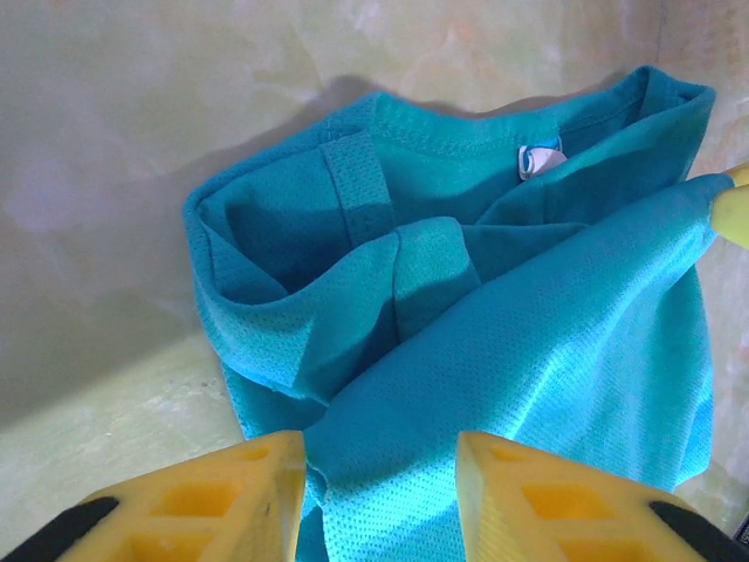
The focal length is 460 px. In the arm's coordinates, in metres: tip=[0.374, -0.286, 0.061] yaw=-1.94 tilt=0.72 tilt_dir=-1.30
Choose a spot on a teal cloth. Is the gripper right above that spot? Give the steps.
Teal cloth: at (402, 295)
Going straight down, the gripper lands at: (358, 411)
Error right in the picture ≈ 0.021 m
Error up in the picture ≈ 0.023 m
Picture right, in the arm's axes = (cos(yaw), sin(yaw)) = (cos(-1.94), sin(-1.94)) = (-0.361, -0.933)
Picture up, in the arm's axes = (-sin(yaw), cos(yaw)) = (0.933, -0.361)
Move = error right × picture right + error up × picture up = 0.021 × (-0.361, -0.933) + 0.023 × (0.933, -0.361) = (0.014, -0.028) m
New position = tip + move = (0.374, -0.286) + (0.014, -0.028) = (0.388, -0.314) m
Length of the move = √(0.014² + (-0.028)²) = 0.031 m
Lined up (within 0.02 m)? 0.031 ≥ 0.02, so no
